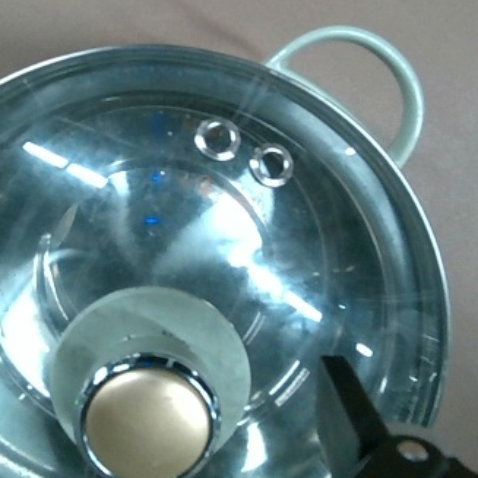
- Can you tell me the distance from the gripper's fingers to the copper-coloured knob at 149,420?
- 0.013 meters
